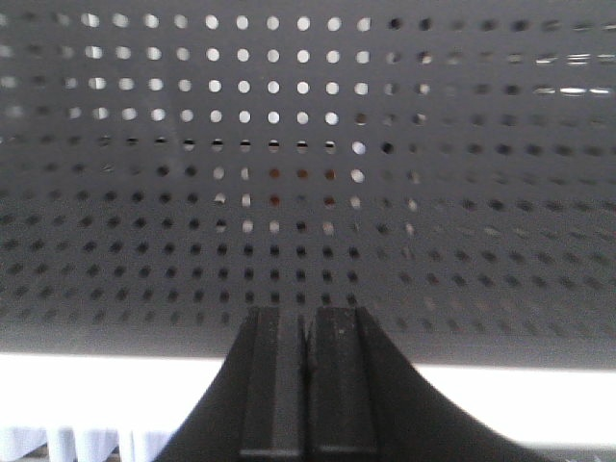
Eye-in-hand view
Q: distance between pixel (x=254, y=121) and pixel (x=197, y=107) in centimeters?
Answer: 3.1
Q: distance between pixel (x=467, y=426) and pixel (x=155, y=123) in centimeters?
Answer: 23.6
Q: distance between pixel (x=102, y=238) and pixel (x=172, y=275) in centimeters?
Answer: 4.7
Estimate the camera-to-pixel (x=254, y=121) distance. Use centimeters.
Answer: 26.1
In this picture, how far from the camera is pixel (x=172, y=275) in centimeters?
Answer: 29.6
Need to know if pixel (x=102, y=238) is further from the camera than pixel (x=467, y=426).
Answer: Yes.
